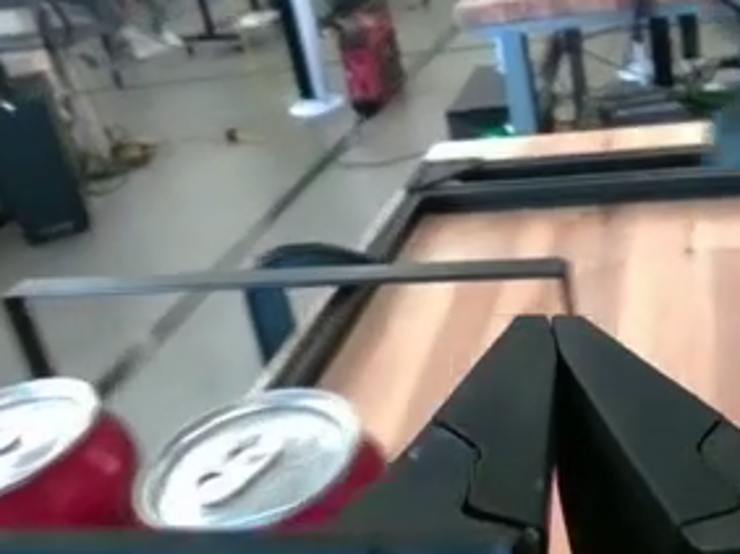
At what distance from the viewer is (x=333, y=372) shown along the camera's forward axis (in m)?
0.564

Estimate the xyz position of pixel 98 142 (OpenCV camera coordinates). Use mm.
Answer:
(-1307, -664, 4274)

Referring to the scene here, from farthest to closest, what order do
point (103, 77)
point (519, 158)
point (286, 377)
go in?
point (103, 77) > point (519, 158) > point (286, 377)

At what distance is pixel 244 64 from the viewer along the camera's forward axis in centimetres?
537.7

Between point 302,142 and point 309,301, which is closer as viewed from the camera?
point 309,301

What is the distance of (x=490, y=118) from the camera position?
218.3cm

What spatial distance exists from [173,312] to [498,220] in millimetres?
2114

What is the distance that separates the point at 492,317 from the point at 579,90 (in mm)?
2264

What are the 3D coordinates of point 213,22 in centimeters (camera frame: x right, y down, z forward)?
(-104.6, -172.8, 577.5)

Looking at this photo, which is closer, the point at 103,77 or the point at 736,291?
the point at 736,291

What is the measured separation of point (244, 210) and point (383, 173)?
0.558 m

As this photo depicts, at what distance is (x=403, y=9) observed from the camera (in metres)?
5.595

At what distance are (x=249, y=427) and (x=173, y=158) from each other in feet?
13.331

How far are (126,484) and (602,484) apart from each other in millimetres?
199

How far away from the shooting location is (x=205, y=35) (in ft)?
19.024

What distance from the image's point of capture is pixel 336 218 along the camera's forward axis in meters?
3.097

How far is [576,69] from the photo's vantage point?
8.754 ft

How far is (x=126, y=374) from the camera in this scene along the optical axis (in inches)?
95.01

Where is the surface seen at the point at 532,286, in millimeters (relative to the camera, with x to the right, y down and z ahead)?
(117, 6, 600)

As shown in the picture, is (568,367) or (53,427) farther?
(53,427)

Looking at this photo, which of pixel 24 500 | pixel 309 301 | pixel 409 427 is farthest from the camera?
pixel 309 301

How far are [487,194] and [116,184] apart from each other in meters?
3.503

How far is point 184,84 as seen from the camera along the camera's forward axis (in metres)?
5.231
